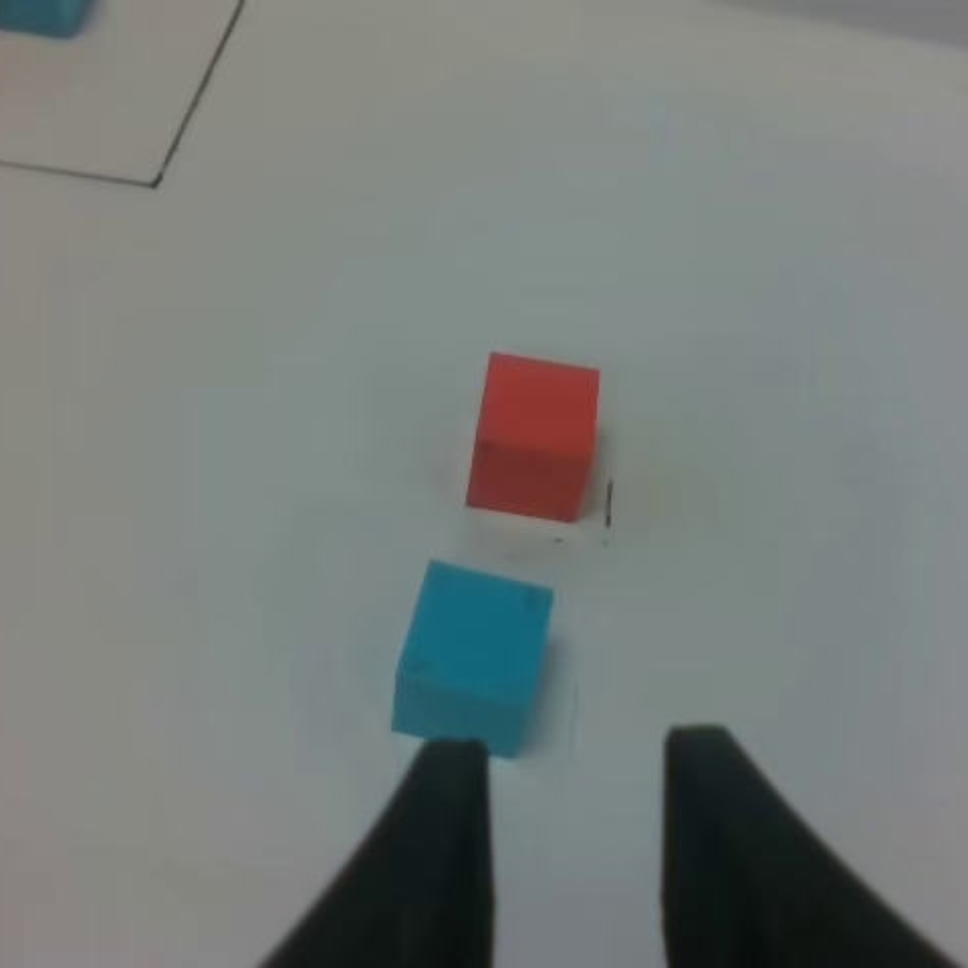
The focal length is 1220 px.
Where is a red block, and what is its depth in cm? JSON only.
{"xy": [535, 432], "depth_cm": 40.7}
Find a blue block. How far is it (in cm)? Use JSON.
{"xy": [476, 634], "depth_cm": 36.3}
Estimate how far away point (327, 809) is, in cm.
35.6
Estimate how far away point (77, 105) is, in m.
0.537
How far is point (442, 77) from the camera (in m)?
0.590
